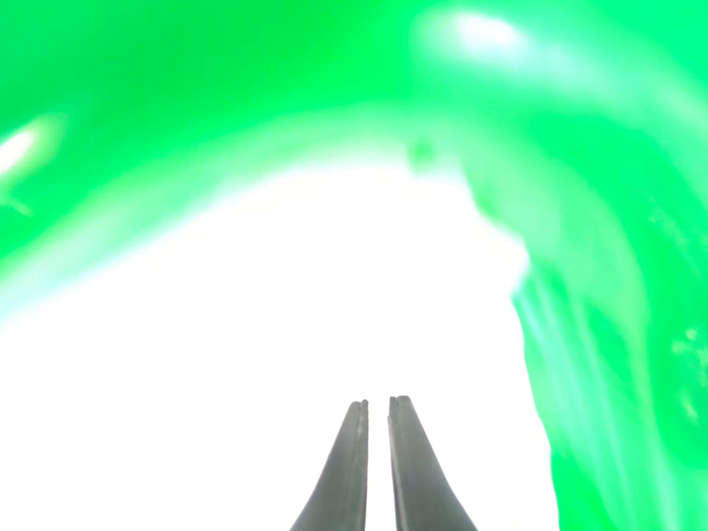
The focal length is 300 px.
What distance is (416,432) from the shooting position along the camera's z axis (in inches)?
3.03

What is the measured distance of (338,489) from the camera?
0.203 feet

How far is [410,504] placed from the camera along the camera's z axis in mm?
60

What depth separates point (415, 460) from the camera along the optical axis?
68 millimetres

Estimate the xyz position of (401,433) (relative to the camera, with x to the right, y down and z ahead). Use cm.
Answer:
(1.3, 4.1, 7.8)

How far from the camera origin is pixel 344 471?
0.217 ft

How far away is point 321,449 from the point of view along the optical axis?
187mm

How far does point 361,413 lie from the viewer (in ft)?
0.28

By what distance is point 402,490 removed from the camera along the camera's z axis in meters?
0.06

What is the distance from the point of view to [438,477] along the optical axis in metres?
0.06
